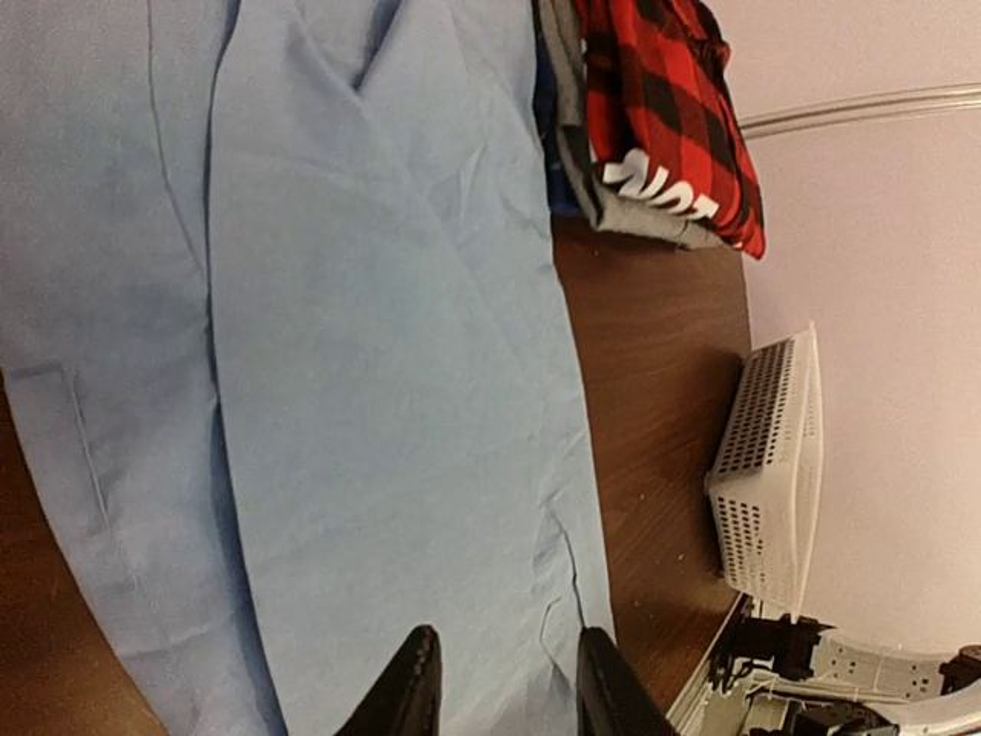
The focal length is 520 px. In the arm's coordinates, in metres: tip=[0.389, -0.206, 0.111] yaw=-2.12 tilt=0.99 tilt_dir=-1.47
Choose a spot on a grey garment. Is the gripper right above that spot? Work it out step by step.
Grey garment: at (636, 227)
Going straight down, the gripper lands at: (283, 561)
Gap right in the picture ≈ 0.188 m
Gap up in the picture ≈ 0.166 m
Picture right, in the arm's axes = (cos(yaw), sin(yaw)) = (cos(-2.12), sin(-2.12)) = (-0.522, -0.853)
Picture up, in the arm's axes = (-sin(yaw), cos(yaw)) = (0.853, -0.522)
Move = gap right × picture right + gap up × picture up = 0.188 × (-0.522, -0.853) + 0.166 × (0.853, -0.522) = (0.043, -0.247) m
Goal = tip + move = (0.389, -0.206) + (0.043, -0.247) = (0.432, -0.453) m
Distance to move = √(0.043² + (-0.247)²) = 0.251 m
Lined up (within 0.02 m)? 0.251 ≥ 0.02, so no
